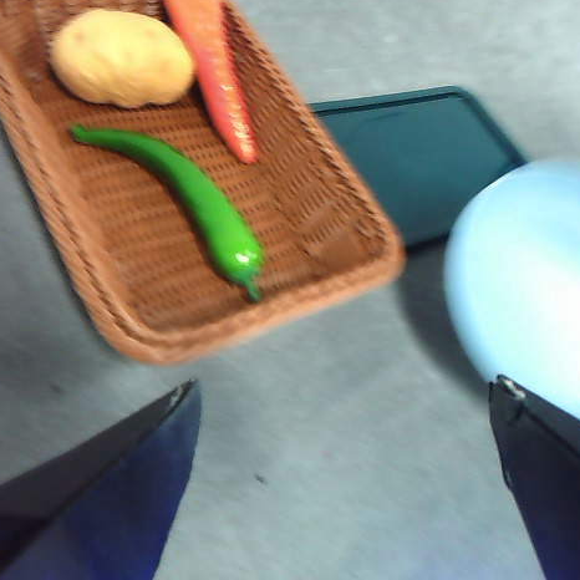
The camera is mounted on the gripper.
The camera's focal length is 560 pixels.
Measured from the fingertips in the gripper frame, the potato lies 15 centimetres left, 8 centimetres up and 29 centimetres forward.
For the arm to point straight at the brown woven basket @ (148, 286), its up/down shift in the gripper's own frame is 5 centimetres down.
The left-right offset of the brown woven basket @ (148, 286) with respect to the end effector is 12 centimetres left.
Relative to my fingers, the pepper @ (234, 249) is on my left.
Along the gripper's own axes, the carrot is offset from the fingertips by 11 centimetres left, 11 centimetres up and 34 centimetres forward.
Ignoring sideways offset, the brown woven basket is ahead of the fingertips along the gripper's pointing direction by 21 centimetres.
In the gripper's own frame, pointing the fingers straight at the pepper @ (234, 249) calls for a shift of 7 centimetres left and 3 centimetres down.
